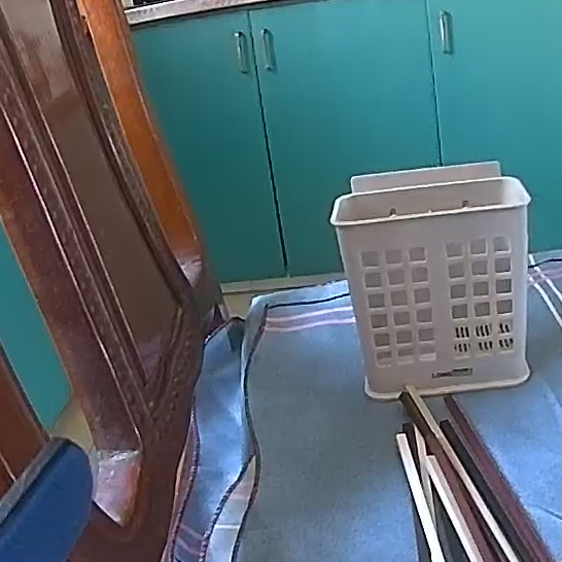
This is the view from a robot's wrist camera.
Prompt: Depth-wise, which is further back, the chair seat @ column 295, row 558 or the basket @ column 432, row 247? Use a full sentence.
Response: For the chair seat @ column 295, row 558 versus the basket @ column 432, row 247, the deeper object is the basket.

Prompt: How long would a straight line from the basket @ column 432, row 247 to the chair seat @ column 295, row 558 be? Reply in plain English.
Response: Straight-line distance, the basket @ column 432, row 247 to the chair seat @ column 295, row 558: 23.2 centimeters.

Prompt: how wide the basket @ column 432, row 247 is? Use a full sentence.
Response: Width-wise, the basket @ column 432, row 247 comes in at 13.2 centimeters.

